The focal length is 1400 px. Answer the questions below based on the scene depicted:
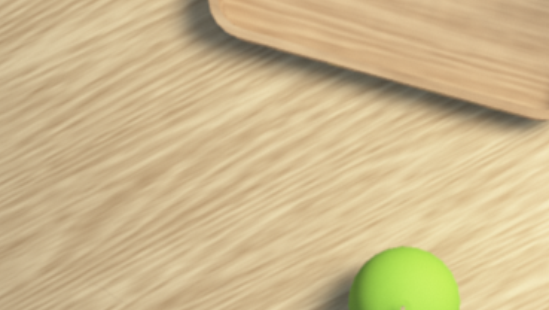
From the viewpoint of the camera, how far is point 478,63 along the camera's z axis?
90.6cm

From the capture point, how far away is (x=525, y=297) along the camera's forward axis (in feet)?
2.966

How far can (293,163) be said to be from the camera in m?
0.923

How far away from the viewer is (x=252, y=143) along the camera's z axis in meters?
0.926

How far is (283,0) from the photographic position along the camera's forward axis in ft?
3.023
